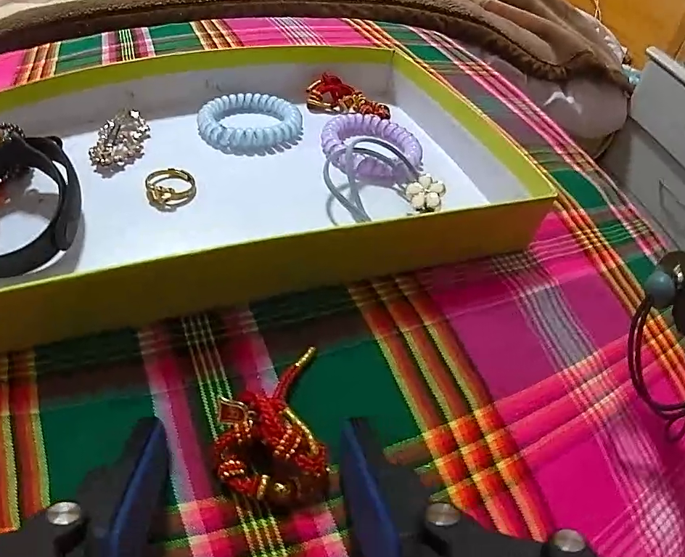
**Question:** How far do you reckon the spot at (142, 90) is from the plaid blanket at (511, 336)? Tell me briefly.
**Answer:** Estimated: 214 mm.

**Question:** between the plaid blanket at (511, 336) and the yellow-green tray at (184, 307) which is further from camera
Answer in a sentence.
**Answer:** The plaid blanket lies farther out.

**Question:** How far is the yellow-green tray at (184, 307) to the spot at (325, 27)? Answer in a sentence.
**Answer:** I get 323 mm.

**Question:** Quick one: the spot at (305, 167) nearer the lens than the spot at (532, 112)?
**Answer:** yes

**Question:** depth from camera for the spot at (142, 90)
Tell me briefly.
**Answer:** 207 mm or so.

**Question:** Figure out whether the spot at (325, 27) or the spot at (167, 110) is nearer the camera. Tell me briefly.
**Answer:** The spot at (167, 110).

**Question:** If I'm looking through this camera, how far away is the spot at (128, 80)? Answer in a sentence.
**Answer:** It's roughly 201 mm from the lens.

